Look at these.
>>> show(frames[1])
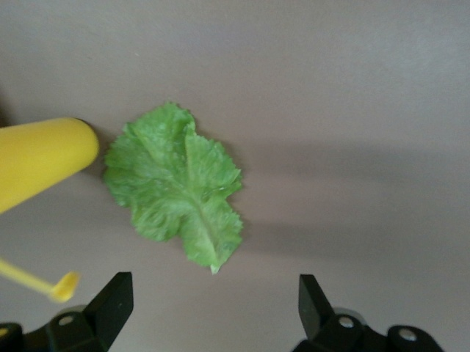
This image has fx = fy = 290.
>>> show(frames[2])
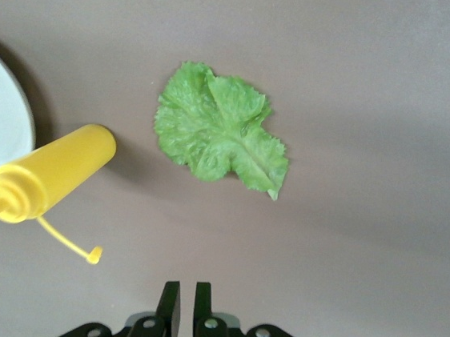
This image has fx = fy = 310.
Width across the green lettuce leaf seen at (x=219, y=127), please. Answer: Maybe 141 millimeters.
